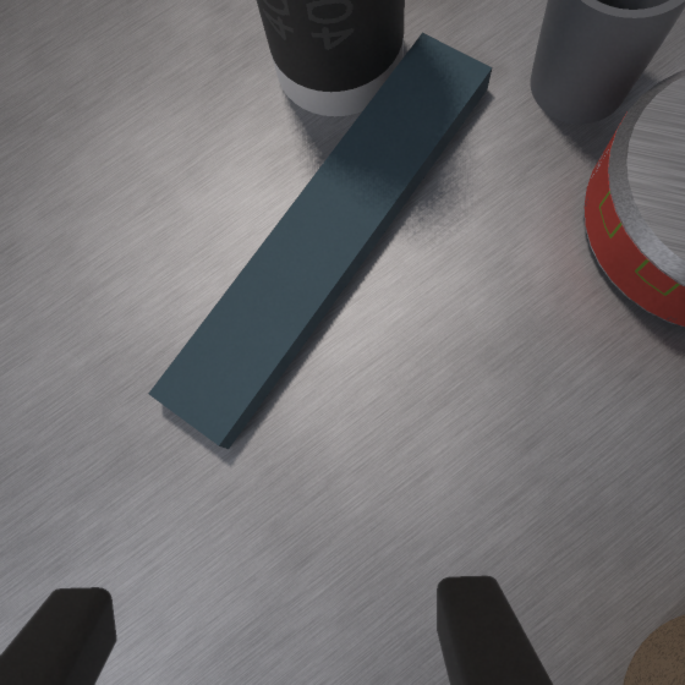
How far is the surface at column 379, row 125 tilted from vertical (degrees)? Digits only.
90
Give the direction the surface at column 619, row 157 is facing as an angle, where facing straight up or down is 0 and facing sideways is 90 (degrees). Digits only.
45
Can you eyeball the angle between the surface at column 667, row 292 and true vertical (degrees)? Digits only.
0
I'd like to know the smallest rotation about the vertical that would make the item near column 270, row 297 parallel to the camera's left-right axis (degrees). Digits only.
55
